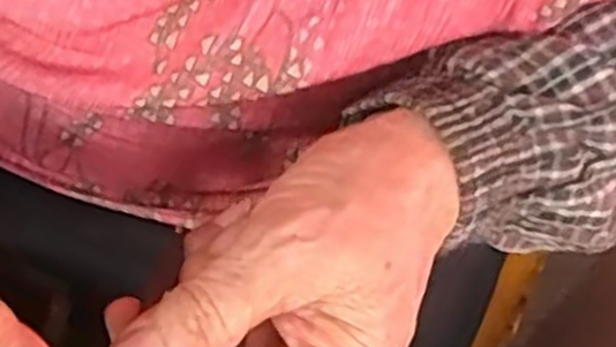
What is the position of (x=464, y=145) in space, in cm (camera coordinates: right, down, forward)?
(4.3, -0.7, 25.0)

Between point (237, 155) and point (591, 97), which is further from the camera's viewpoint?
point (237, 155)

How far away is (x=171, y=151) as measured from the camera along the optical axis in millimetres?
323

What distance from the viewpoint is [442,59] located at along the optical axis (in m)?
0.279

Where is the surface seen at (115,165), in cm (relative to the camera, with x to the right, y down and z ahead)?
(-7.3, -0.3, 32.1)

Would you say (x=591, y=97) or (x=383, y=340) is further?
(x=591, y=97)

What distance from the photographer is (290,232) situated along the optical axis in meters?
0.223

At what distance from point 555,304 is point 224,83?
262mm

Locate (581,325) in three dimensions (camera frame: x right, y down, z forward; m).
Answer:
(0.134, 0.076, 0.434)

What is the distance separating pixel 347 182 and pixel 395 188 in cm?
1.4

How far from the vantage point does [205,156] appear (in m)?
0.325

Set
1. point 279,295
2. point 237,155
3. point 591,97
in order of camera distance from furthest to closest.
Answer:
point 237,155 > point 591,97 > point 279,295

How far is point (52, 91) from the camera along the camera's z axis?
288 mm

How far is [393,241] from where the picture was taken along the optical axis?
23.2 cm

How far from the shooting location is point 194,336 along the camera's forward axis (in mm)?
221

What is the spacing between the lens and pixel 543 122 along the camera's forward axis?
258 mm

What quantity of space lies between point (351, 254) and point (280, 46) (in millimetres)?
73

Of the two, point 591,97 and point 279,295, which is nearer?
point 279,295

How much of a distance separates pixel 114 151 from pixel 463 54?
13.2 centimetres

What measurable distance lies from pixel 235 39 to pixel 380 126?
0.166 ft

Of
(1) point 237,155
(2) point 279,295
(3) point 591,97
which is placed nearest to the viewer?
(2) point 279,295

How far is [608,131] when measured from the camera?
0.261 metres

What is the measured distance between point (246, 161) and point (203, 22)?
0.076m
